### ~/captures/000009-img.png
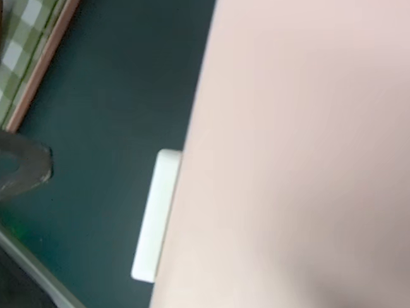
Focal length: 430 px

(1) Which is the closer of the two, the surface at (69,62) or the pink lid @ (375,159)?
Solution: The pink lid @ (375,159) is nearer the lens.
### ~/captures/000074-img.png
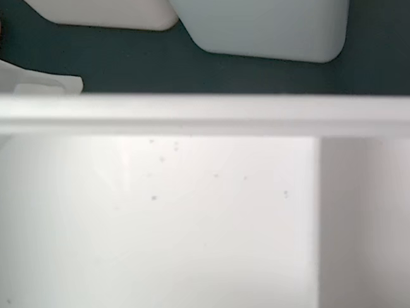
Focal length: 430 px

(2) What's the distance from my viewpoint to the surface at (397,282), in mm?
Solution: Approximately 104 mm.
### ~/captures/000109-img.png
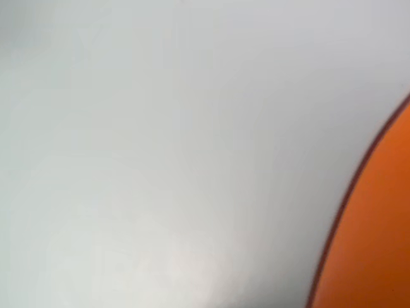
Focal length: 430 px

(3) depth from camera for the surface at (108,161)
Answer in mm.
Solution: I'd say 108 mm.
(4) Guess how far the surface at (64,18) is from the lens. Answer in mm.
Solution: The depth is 110 mm.
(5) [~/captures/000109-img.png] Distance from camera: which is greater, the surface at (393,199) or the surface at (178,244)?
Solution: The surface at (178,244), by depth.
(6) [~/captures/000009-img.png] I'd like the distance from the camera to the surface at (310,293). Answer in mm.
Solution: 136 mm or so.
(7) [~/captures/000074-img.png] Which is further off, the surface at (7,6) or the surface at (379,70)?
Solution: The surface at (7,6) is the farther one.
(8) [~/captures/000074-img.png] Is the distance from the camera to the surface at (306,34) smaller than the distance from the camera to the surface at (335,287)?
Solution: No
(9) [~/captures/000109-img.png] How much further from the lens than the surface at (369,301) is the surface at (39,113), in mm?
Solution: Roughly 36 mm.
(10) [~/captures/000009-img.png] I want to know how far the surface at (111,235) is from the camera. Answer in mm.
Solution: About 399 mm from the camera.
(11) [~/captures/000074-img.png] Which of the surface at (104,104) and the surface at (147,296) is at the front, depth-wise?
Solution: That would be the surface at (104,104).
